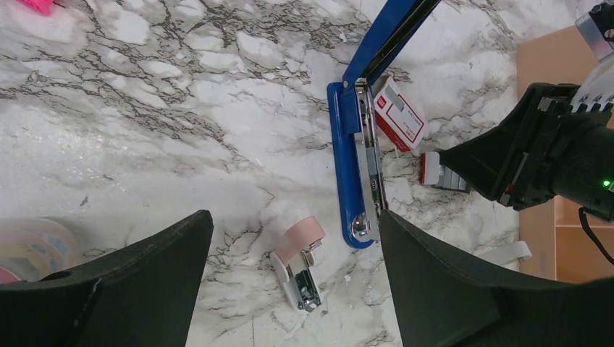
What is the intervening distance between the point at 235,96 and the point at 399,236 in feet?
0.570

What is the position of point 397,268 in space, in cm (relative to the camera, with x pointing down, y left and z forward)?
(3.5, -3.3, 11.9)

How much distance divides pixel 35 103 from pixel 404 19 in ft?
0.760

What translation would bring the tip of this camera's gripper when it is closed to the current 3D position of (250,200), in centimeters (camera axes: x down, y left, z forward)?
(0.0, 4.0, 9.7)

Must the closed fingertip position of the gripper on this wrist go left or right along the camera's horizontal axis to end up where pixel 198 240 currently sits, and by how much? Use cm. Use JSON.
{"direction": "left", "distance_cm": 3.9}

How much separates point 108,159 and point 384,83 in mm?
230

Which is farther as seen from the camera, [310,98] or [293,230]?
[310,98]

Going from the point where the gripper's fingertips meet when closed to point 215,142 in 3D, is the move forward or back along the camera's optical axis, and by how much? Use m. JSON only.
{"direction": "forward", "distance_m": 0.084}

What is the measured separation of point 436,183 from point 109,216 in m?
0.300

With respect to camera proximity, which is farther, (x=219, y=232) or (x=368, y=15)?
(x=368, y=15)

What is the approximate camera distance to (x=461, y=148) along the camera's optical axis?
0.306 metres

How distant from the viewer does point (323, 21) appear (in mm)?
275

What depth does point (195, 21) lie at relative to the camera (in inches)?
8.86

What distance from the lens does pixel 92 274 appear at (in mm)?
74

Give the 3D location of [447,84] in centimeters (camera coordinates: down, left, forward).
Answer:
(-10.5, -15.5, 35.3)

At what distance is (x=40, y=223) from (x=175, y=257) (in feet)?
0.389

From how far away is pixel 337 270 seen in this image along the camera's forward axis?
0.287 meters

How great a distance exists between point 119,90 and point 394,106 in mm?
224

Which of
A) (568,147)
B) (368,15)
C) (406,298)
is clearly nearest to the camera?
(406,298)

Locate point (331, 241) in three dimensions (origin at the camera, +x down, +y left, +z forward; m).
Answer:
(0.058, -0.020, 0.283)

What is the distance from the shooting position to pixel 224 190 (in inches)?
9.32

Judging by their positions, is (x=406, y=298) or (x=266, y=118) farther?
(x=266, y=118)

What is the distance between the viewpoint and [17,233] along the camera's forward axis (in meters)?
0.148

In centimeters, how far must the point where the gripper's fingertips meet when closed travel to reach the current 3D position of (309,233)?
4.8

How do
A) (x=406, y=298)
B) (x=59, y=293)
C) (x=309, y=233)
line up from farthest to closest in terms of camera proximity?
(x=309, y=233), (x=406, y=298), (x=59, y=293)

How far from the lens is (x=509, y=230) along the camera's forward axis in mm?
417

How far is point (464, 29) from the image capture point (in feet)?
1.206
